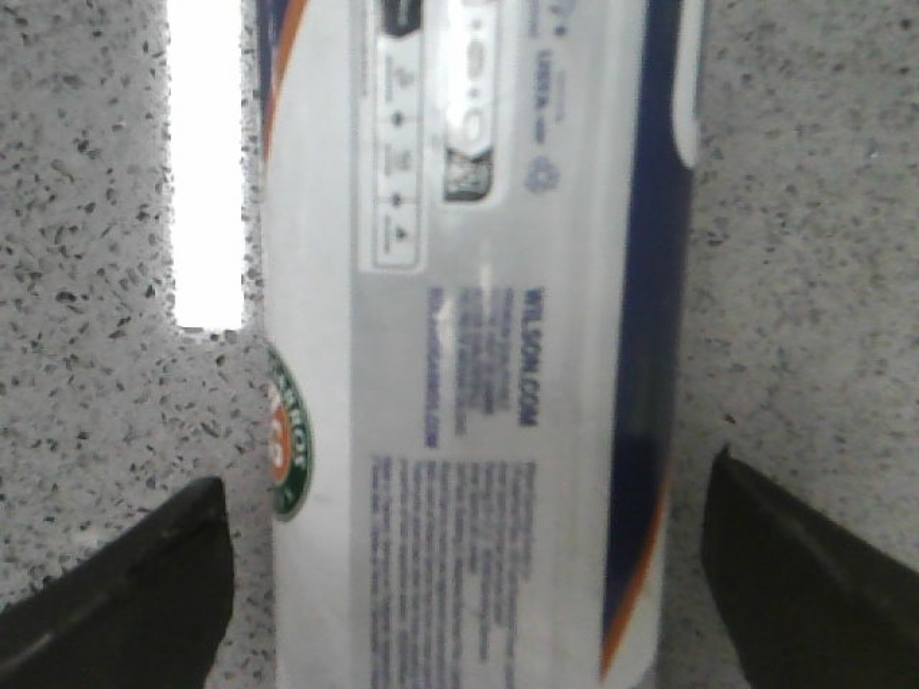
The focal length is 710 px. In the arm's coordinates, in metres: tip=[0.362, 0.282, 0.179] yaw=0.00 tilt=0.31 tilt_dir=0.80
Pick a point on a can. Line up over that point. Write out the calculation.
Can: pixel (480, 158)
Going straight down, the gripper lands at: (473, 521)
Offset right in the picture: about -0.004 m
Offset up in the picture: about 0.056 m
Picture right, in the arm's axes = (cos(yaw), sin(yaw)) = (cos(0.00), sin(0.00)) = (1.000, 0.000)
Picture up, in the arm's axes = (-sin(yaw), cos(yaw)) = (0.000, 1.000)
Move = offset right * picture right + offset up * picture up = -0.004 * (1.000, 0.000) + 0.056 * (0.000, 1.000) = (-0.004, 0.056) m
New position = tip + move = (0.362, 0.282) + (-0.004, 0.056) = (0.358, 0.338) m
Length of the move = sqrt((-0.004)^2 + 0.056^2) = 0.056 m
Already lined up (within 0.02 m)? 0.056 >= 0.02, so no
